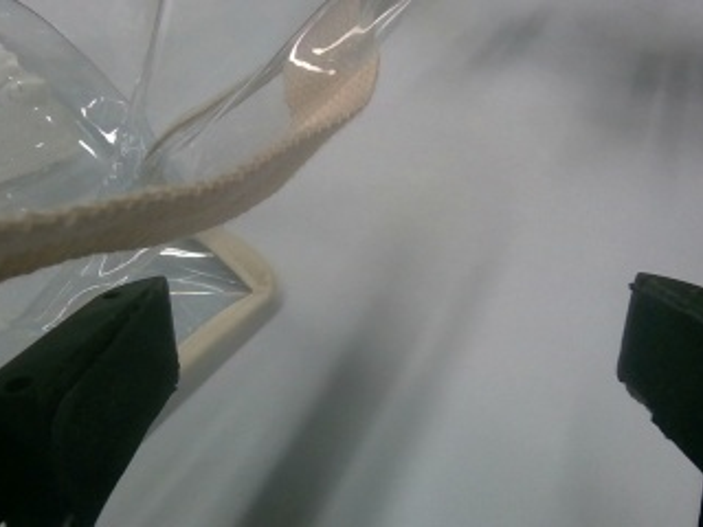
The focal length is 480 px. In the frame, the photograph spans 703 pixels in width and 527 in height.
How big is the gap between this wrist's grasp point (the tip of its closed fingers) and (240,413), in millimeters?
71

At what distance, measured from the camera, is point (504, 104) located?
0.955 feet

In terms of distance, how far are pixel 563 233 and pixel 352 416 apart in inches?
5.48

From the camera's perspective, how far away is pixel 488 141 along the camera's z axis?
0.870 feet

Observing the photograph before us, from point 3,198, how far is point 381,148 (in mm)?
170

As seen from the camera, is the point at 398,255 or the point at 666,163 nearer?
the point at 398,255

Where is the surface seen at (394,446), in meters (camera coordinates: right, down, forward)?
(0.014, 0.059, 0.153)

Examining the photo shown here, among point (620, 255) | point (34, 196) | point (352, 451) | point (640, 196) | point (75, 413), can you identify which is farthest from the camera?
point (640, 196)

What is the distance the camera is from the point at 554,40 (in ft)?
1.175

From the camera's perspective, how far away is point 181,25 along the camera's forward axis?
0.987 feet

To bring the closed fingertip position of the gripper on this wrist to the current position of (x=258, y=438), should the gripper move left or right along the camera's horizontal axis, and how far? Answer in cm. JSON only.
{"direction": "left", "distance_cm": 3.8}

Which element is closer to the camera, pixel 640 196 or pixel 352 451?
pixel 352 451

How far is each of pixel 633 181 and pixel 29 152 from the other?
0.303 meters

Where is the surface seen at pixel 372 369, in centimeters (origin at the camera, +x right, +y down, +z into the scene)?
(0.7, 3.8, 16.8)

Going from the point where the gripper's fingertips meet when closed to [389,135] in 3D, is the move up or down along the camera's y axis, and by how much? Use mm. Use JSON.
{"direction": "up", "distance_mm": 77}

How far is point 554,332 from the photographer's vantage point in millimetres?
190

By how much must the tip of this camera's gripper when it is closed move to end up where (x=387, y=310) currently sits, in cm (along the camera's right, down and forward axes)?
(0.5, 1.1, 7.2)

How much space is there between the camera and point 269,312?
17.6 cm

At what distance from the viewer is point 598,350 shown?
18.9 centimetres

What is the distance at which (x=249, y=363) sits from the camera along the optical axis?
16.3cm

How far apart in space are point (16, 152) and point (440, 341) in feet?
0.657

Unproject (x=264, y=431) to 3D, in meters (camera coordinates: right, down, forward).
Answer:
(-0.027, 0.053, 0.149)

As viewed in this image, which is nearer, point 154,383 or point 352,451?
point 154,383

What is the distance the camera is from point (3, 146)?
210 millimetres

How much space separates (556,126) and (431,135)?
0.083m

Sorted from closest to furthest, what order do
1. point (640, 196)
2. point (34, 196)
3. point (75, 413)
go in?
point (75, 413)
point (34, 196)
point (640, 196)

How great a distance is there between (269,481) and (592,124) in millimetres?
275
